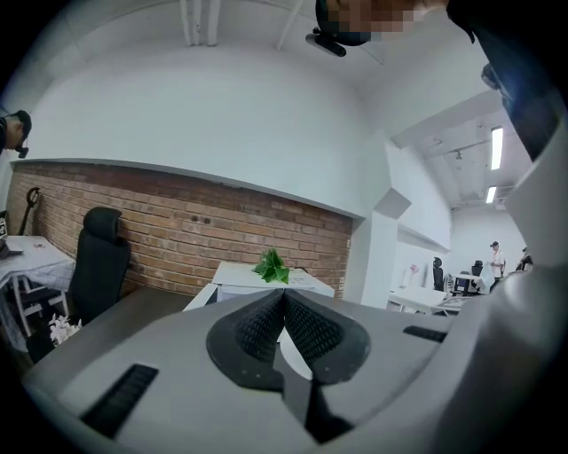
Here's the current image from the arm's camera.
Comparing the brick wall at 178,231 and the small green plant at 272,265, the smaller distance from the camera belongs to the small green plant.
The scene depth at the spot at pixel 223,115 is 59.8 cm.
As for the spot at pixel 353,293 and the spot at pixel 195,194, the farther away is the spot at pixel 353,293.
From the viewpoint of this photo, the spot at pixel 406,207 is 91.6 cm away.
The spot at pixel 333,168 lies at roughly 83.5 cm from the camera.
Looking through the camera, the spot at pixel 167,194 is about 59.9 cm away.
The 3D distance between the spot at pixel 406,207 and the brick wall at 178,231 comes to 167.3 cm.
The vector from the spot at pixel 293,219 to the small green plant at 272,265 has a length of 43.2 cm.
